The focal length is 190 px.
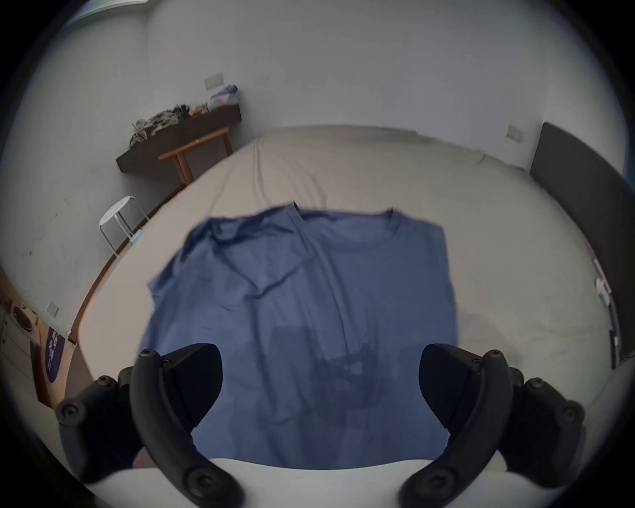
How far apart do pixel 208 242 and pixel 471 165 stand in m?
1.027

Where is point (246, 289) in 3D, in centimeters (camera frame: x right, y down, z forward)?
(-10.0, 4.8, 24.8)

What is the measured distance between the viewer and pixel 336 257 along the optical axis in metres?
0.286

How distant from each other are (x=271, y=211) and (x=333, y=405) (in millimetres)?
332

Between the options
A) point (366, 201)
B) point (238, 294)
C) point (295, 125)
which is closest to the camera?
point (238, 294)

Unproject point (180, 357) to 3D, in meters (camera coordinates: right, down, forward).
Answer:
(-0.052, 0.039, 0.053)

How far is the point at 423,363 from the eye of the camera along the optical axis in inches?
3.02

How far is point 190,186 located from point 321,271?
0.611 metres

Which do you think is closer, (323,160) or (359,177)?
(359,177)

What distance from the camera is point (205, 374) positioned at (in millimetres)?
61

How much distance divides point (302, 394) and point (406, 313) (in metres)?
0.156

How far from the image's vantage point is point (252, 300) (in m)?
0.238

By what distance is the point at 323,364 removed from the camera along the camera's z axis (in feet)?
0.594

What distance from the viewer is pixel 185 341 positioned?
19.5 centimetres

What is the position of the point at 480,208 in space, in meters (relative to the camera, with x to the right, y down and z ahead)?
(0.439, -0.124, 0.376)

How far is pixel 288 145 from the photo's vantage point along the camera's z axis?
74.7cm

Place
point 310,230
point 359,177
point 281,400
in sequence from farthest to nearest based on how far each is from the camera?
point 359,177 → point 310,230 → point 281,400

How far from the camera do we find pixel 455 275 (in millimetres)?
246

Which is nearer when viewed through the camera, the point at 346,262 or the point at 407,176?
the point at 346,262

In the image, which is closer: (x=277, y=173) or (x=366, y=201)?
(x=366, y=201)

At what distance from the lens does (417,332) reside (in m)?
0.195

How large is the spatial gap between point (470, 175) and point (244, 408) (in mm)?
896

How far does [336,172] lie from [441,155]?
0.570 meters
